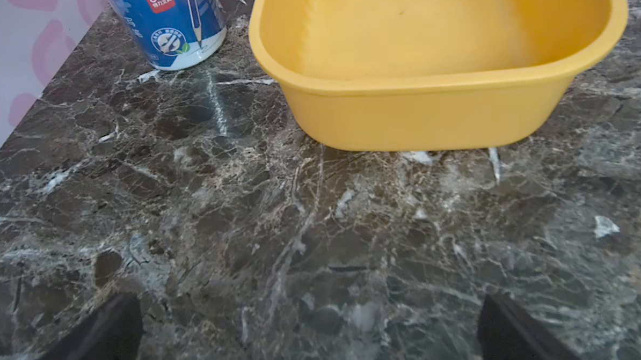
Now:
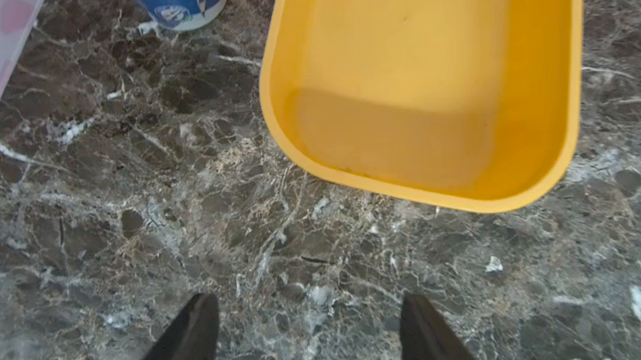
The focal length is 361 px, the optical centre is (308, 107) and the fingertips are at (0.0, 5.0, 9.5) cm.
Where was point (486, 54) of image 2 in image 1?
[496, 22]
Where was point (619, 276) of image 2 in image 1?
out of view
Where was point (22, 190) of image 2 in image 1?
out of view
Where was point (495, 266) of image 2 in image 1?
[607, 228]
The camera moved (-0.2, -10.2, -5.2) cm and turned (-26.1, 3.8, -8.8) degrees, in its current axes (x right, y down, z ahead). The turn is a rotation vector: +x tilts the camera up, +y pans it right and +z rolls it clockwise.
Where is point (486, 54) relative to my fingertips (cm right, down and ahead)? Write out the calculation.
Match in image 1: (496, 22)
Lens distortion: small
Corrected for the turn = (496, 22) rotated by (26.1, -3.8, 8.8) degrees = (531, -142)
Parallax in y = -142 - 54 = -196 px
Pixels from centre = -142 - 107 = -249 px
Depth = (focal length · move down - pixels from centre · move ahead) / parallax = (361 · (-10.2) - (-249) · (-5.2)) / (-196) = (-3682.2 - 1294.8) / (-196) = -4977 / (-196) = 25.4 cm
Right of the camera ≈ 12.6 cm
Down from the camera ≈ -3.5 cm
Offset = (right, down, depth) - fingertips = (12.6, -3.5, 25.4) - (0.0, 5.0, 9.5) = (12.6, -8.5, 15.9) cm
Between the fingers? no
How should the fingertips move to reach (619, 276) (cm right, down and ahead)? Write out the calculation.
Match in image 1: out of view, so can't triangulate
Estimated depth ≈ 22.1 cm
Right of the camera ≈ 19.1 cm
Down from the camera ≈ 9.7 cm
Offset = (right, down, depth) - fingertips = (19.1, 9.7, 22.1) - (0.0, 5.0, 9.5) = (19.1, 4.7, 12.6) cm
Between the fingers? no
